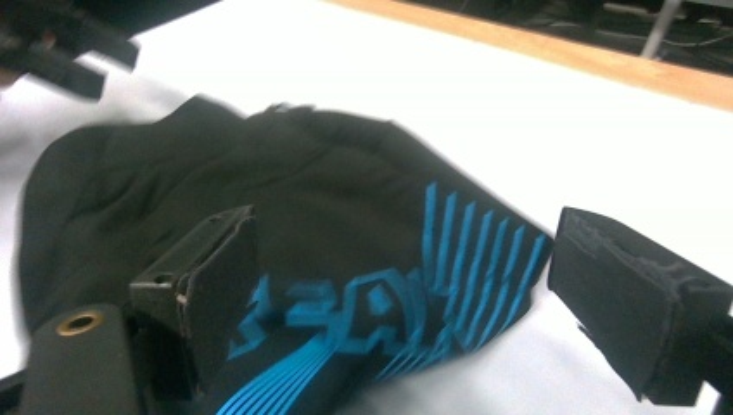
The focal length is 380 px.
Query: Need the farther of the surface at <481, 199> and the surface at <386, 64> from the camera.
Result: Of the surface at <481, 199> and the surface at <386, 64>, the camera is farther from the surface at <386, 64>.
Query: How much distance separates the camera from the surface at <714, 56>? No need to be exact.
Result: Looking through the camera, the surface at <714, 56> is about 1406 mm away.
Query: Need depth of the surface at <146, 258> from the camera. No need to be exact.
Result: The surface at <146, 258> is at a depth of 229 mm.
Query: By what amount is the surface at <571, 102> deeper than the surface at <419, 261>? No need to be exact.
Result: Along the depth axis, the surface at <571, 102> lies beyond the surface at <419, 261> by 104 mm.
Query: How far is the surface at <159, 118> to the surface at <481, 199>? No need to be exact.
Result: From the surface at <159, 118> to the surface at <481, 199> it is 309 mm.
